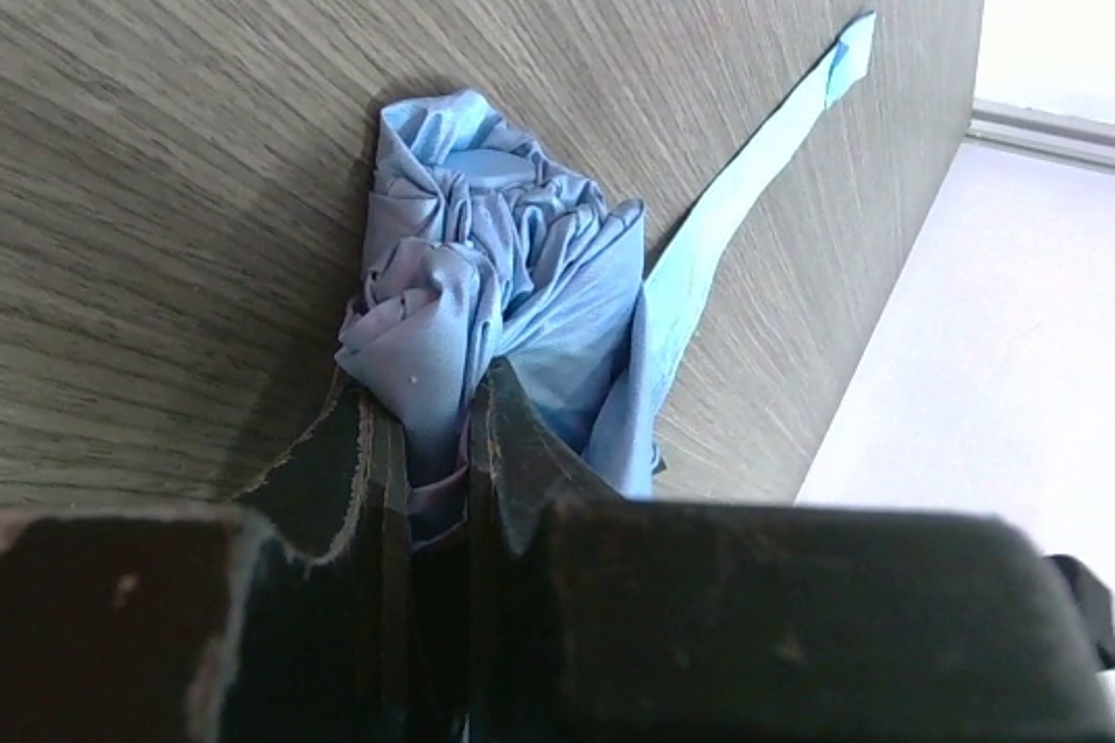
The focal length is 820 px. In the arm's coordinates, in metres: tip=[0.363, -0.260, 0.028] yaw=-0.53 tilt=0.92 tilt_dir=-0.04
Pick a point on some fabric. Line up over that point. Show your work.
Fabric: at (499, 254)
Spot straight below the gripper: (361, 341)
Error right in the picture ≈ 0.008 m
Error up in the picture ≈ 0.024 m
Picture right, in the arm's axes = (cos(yaw), sin(yaw)) = (cos(-0.53), sin(-0.53)) = (0.863, -0.506)
Picture up, in the arm's axes = (-sin(yaw), cos(yaw)) = (0.506, 0.863)
Move = error right × picture right + error up × picture up = 0.008 × (0.863, -0.506) + 0.024 × (0.506, 0.863) = (0.019, 0.017) m
Target = tip + move = (0.363, -0.260) + (0.019, 0.017) = (0.382, -0.243) m
Distance to move = √(0.019² + 0.017²) = 0.025 m
Lined up to begin with (within 0.02 m)? 0.025 ≥ 0.02, so no
